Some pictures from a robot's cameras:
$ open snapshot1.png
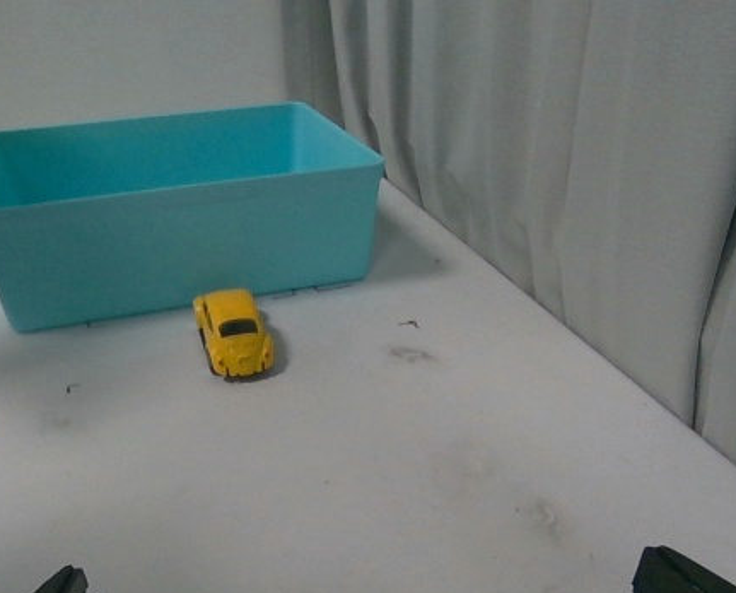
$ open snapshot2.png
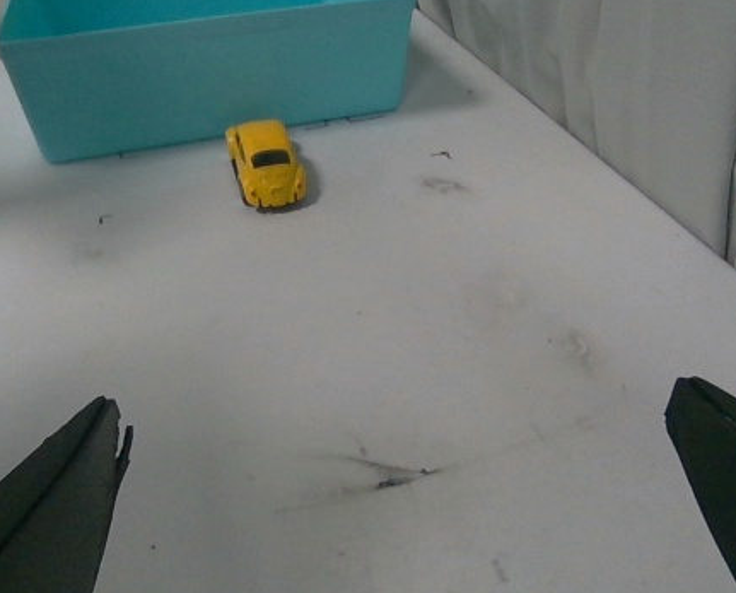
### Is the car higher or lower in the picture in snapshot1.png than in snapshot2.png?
lower

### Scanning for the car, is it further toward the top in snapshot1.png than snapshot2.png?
no

